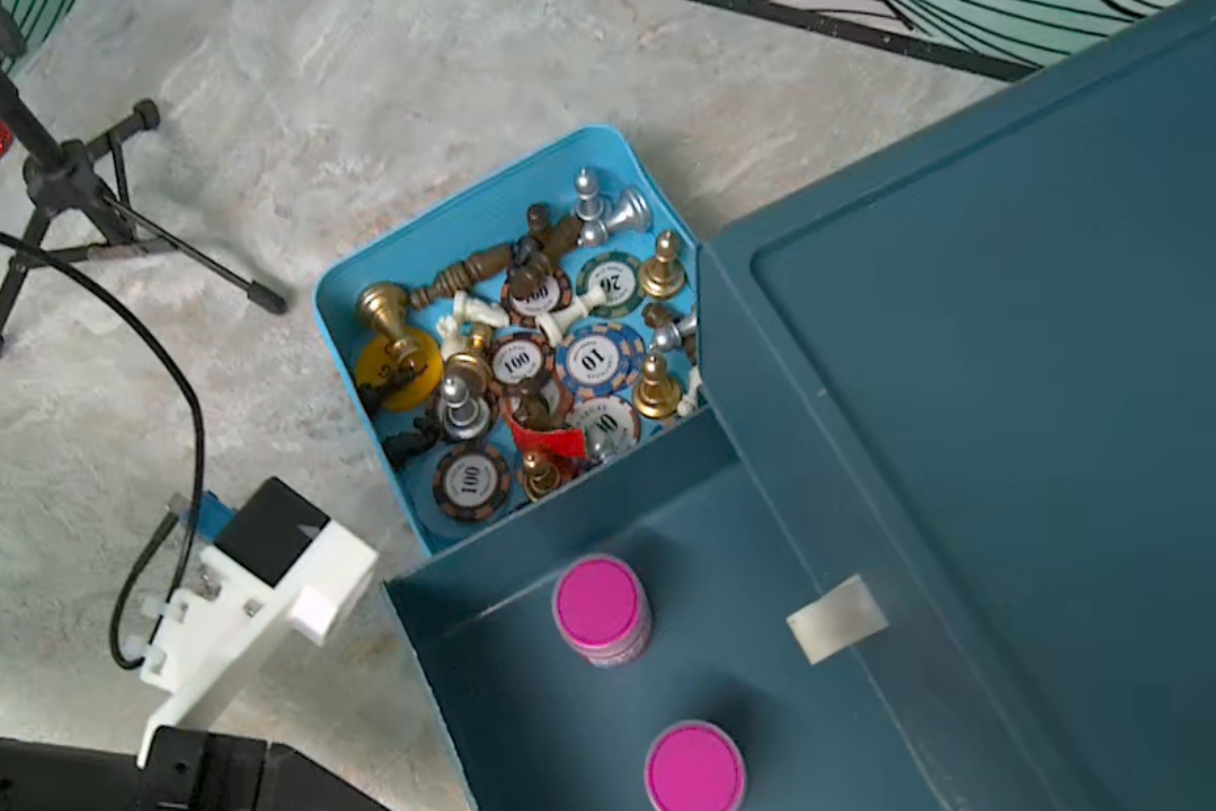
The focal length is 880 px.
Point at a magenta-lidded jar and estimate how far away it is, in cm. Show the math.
Location: (601, 605)
Edges: (578, 563), (627, 662)
Size in the image = √((627 − 578)² + (662 − 563)²) = 110 px
Real size ≈ 4.1 cm
Depth = focal length × real size / size in the image = 880 × 4.1 / 110 = 32.8 cm
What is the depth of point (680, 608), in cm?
37.2
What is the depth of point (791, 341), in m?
0.215
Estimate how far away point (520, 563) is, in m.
0.376
